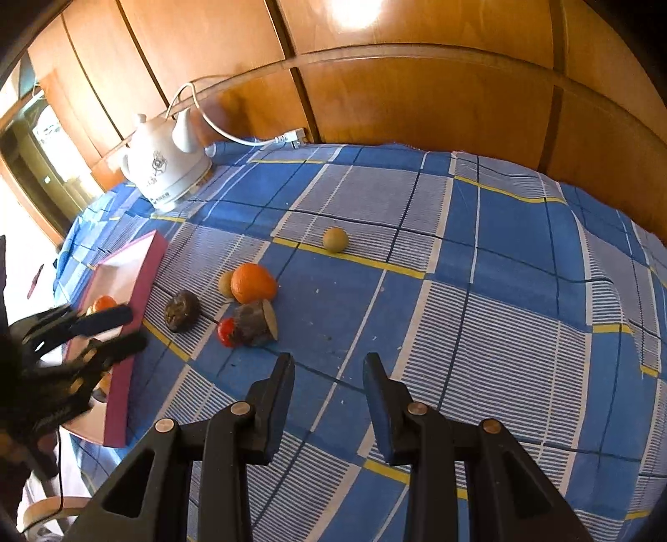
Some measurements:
- pixel (360, 391) distance from viewpoint: 17.4 cm
- pixel (360, 391)–pixel (307, 84) distance: 43.3 cm
- pixel (282, 131) z-depth: 41.2 cm
- pixel (281, 289)/pixel (354, 114) farther from lens: pixel (354, 114)
- nearest to cam (pixel (427, 230)|pixel (303, 505)): pixel (303, 505)
- camera depth of pixel (307, 84): 31.1 cm
- measured distance pixel (354, 114) to pixel (303, 505): 47.8 cm
